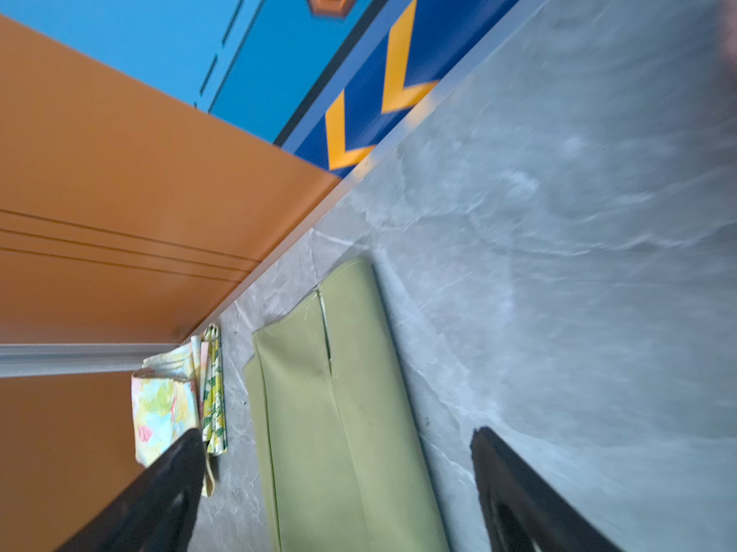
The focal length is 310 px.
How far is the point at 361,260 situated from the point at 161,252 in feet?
0.966

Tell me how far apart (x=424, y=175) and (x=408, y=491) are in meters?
0.235

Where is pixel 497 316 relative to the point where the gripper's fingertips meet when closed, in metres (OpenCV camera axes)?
(0.095, -0.023, 0.120)

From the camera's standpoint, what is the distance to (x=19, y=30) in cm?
17.2

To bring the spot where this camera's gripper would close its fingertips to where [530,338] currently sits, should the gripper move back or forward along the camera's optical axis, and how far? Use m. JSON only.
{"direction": "forward", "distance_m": 0.105}

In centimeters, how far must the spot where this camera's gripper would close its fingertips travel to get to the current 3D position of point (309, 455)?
26.3

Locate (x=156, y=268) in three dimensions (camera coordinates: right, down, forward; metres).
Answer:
(-0.312, -0.010, 0.426)

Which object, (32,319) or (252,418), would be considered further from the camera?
(32,319)

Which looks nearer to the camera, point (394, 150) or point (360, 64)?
point (360, 64)

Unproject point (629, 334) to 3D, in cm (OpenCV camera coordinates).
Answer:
(13.1, 2.7, 17.2)

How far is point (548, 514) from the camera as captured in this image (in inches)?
2.64

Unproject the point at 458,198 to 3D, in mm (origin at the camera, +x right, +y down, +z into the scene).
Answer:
(67, -56, 244)

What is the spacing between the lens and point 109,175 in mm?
277

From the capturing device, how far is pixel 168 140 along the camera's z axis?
0.874 ft

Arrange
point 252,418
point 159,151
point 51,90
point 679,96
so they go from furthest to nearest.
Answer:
point 252,418 → point 159,151 → point 51,90 → point 679,96

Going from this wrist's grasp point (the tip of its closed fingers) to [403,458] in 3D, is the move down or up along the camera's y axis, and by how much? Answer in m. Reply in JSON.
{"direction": "down", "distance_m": 0.084}

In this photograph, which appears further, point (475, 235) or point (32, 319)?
point (32, 319)

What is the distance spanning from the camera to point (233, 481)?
416mm

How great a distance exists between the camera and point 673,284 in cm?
16.3

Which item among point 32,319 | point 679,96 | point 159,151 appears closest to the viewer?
point 679,96

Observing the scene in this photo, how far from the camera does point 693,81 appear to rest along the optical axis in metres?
0.167

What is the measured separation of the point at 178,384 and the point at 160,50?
0.462 metres

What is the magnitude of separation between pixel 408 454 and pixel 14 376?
726mm

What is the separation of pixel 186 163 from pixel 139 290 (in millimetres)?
283

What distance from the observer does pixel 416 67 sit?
0.278m

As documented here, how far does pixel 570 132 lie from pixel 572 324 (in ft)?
0.356

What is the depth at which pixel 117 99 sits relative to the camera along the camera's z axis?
224 millimetres
